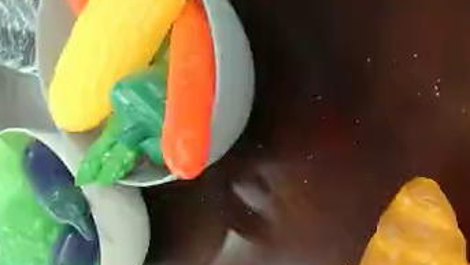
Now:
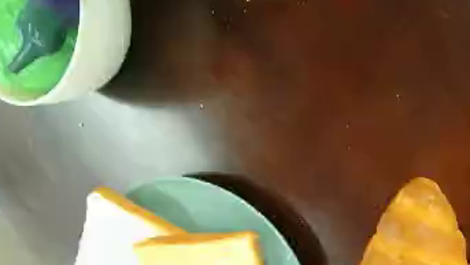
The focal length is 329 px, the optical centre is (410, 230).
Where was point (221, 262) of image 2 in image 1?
out of view
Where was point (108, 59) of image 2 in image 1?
out of view
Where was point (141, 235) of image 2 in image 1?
out of view
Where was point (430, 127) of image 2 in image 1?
out of view
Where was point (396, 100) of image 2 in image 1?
out of view
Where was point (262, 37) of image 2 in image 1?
[266, 234]
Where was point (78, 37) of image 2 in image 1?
out of view
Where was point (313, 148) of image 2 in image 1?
out of view
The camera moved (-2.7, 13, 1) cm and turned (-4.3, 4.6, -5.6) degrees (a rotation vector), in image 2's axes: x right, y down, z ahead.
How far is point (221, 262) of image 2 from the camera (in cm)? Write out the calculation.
In image 1: out of view, so can't triangulate
Depth by eye ≈ 30.4 cm
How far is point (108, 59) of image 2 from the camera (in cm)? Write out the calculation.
In image 1: out of view, so can't triangulate
Depth by eye ≈ 26.5 cm
